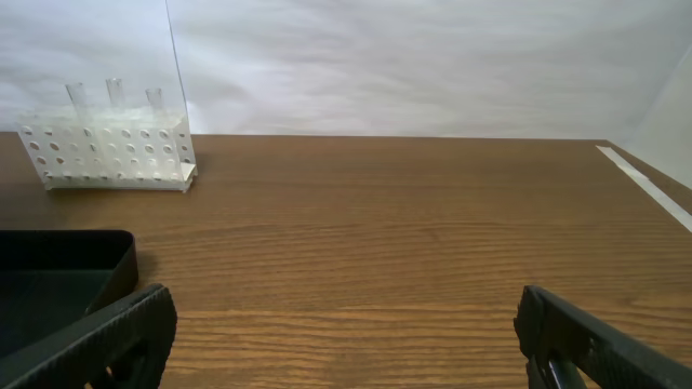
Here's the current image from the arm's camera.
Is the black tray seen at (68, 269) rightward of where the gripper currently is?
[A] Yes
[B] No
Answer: [B]
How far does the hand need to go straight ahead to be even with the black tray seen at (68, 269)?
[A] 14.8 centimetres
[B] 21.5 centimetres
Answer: [A]
